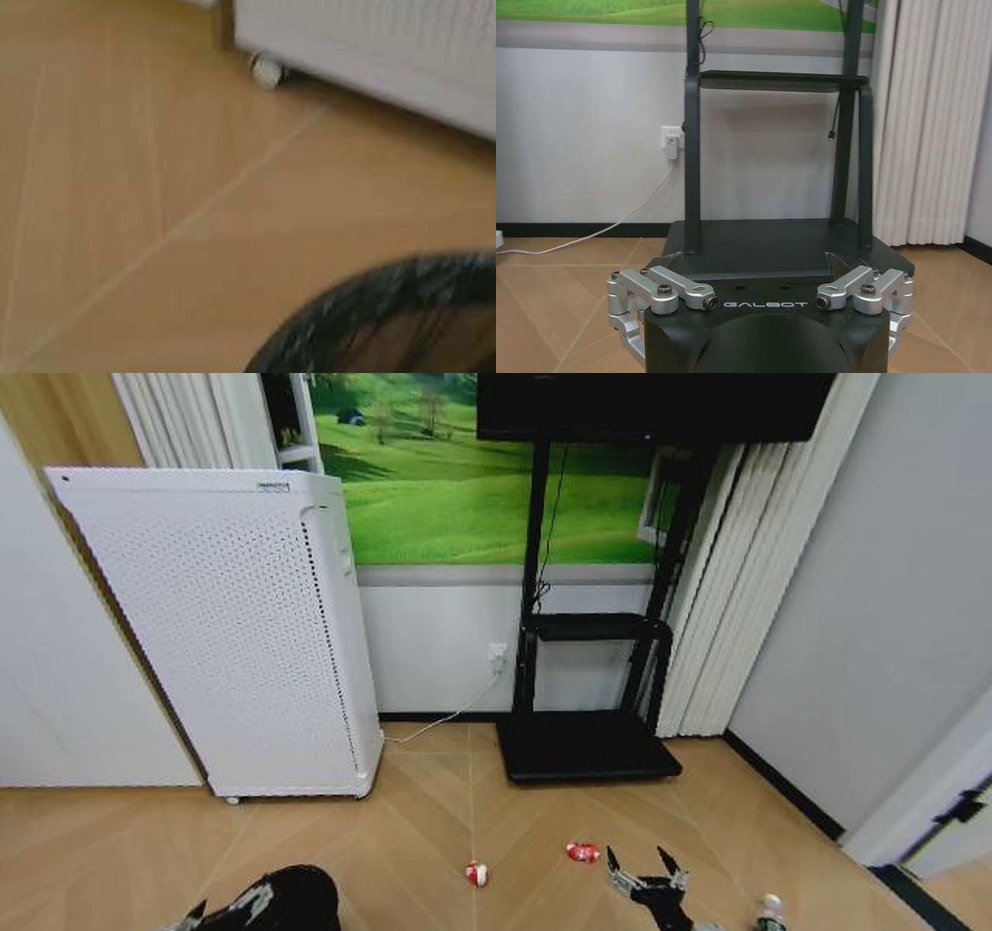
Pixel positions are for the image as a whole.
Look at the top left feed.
**Question:** Of the spot at pixel (x=78, y=288) and the spot at pixel (x=114, y=200), is the latter farther from the camera? (yes/no)
**Answer:** Yes.

**Question:** Give me the range from the camera to the spot at pixel (x=228, y=53).
**Answer:** 996 millimeters.

**Question:** What's the depth of the spot at pixel (x=85, y=140) in this frame?
**Answer:** 834 millimeters.

**Question:** Tell me the distance between the spot at pixel (x=78, y=288) and the spot at pixel (x=273, y=24).
**Answer:** 415 millimeters.

**Question:** What is the direct line distance between the spot at pixel (x=85, y=140) and the spot at pixel (x=228, y=53)?
**Answer:** 270 millimeters.

**Question:** Give me the depth of the spot at pixel (x=2, y=187).
**Answer:** 767 millimeters.

